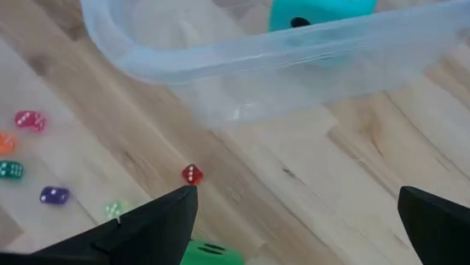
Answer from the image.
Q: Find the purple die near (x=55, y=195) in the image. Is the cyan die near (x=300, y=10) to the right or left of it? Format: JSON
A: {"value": "right"}
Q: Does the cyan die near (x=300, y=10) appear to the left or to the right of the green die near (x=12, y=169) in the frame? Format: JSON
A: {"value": "right"}
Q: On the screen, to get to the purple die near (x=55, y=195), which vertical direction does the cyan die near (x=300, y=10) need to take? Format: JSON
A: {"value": "down"}
